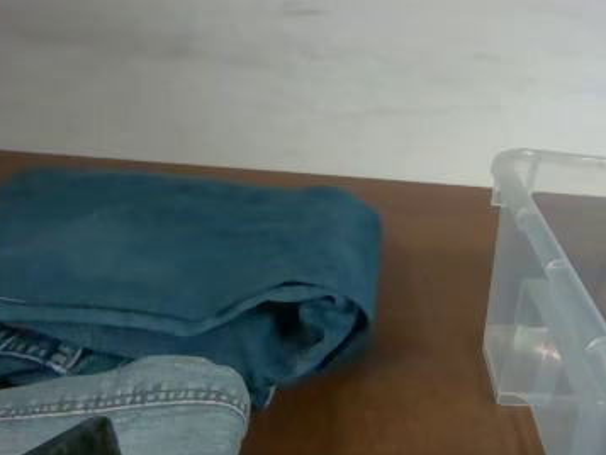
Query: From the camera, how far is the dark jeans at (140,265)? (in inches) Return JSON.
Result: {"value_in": 14.1}
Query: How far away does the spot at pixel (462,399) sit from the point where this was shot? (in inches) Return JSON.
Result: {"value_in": 12.8}
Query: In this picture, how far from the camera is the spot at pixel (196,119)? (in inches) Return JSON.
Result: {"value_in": 24.7}
